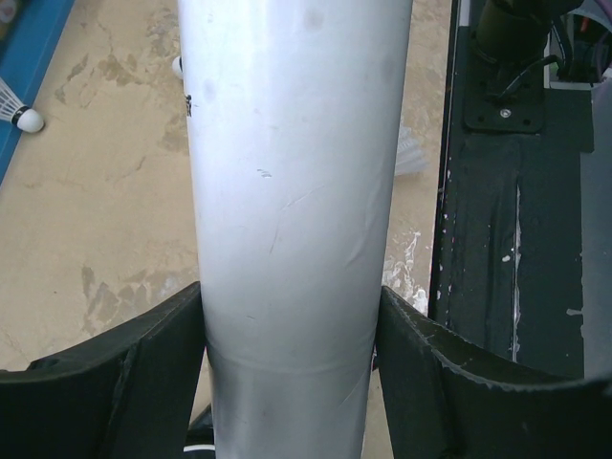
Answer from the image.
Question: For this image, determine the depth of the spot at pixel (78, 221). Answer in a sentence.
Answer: Along the camera's viewing axis, the spot at pixel (78, 221) is 39.2 cm out.

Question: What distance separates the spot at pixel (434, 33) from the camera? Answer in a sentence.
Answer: From the look of it, the spot at pixel (434, 33) is 40.3 cm from the camera.

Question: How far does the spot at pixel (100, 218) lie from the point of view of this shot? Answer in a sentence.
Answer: The depth of the spot at pixel (100, 218) is 39.0 cm.

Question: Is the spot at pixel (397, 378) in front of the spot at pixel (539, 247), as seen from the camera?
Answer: yes

